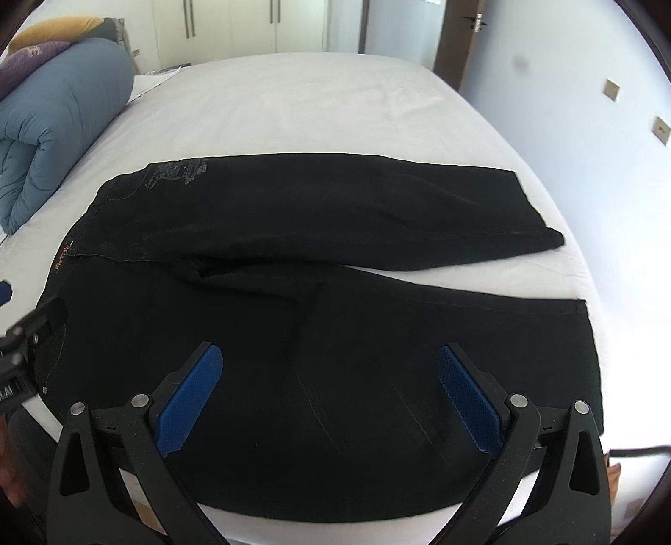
the surface at (496, 444) depth value (cm)	5.9
estimated depth of the surface at (165, 418) (cm)	6.1
estimated depth of the surface at (148, 439) (cm)	4.8
